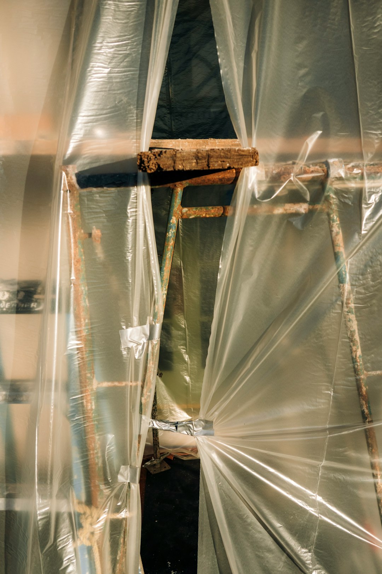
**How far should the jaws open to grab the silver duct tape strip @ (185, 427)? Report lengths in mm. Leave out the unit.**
33

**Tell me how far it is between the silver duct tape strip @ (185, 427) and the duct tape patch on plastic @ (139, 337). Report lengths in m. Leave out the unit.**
0.267

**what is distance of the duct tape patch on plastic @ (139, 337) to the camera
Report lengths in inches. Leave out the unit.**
49.0

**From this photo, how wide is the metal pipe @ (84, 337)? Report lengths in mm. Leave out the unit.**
33

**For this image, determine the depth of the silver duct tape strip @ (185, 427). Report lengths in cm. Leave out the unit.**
131.4

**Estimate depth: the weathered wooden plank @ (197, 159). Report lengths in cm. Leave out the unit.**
114.9

